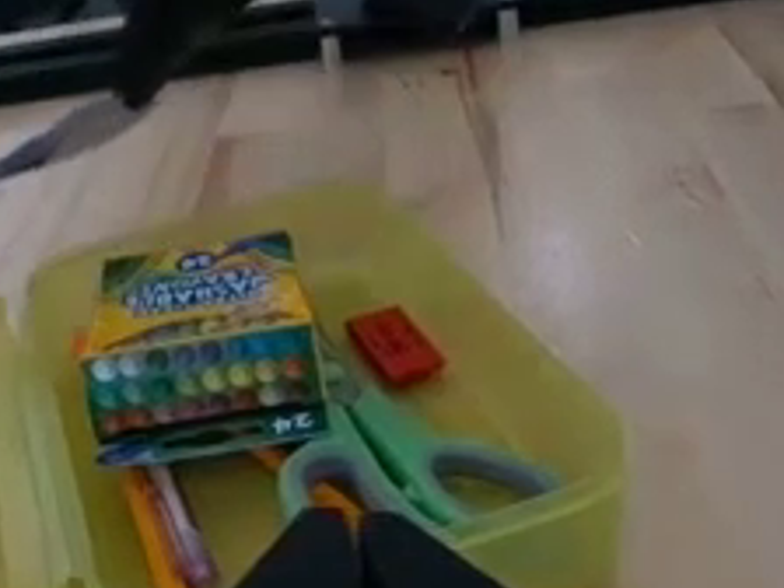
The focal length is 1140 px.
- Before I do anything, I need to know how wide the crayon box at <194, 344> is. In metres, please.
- 0.073 meters
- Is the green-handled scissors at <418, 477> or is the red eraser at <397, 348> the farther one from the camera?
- the red eraser
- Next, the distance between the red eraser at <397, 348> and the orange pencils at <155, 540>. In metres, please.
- 0.119 meters
